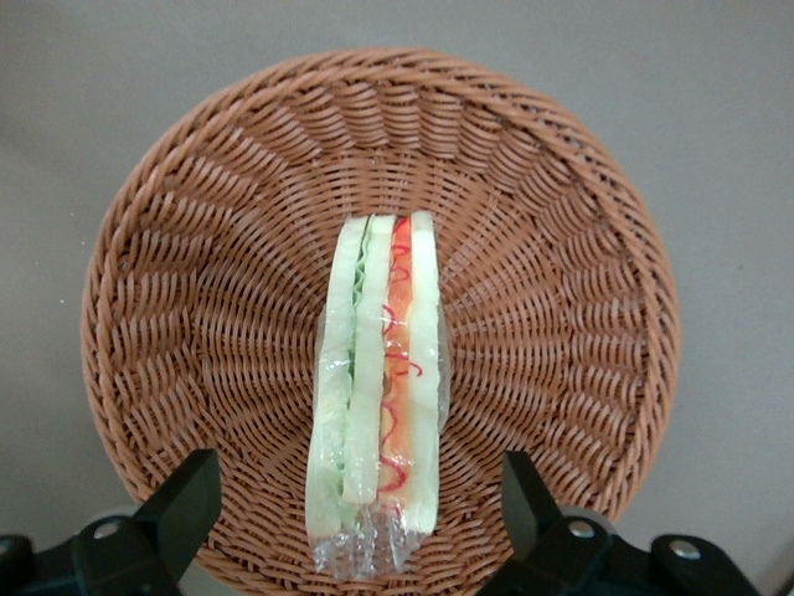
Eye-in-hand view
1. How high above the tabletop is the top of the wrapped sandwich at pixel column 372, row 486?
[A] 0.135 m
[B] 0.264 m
[A]
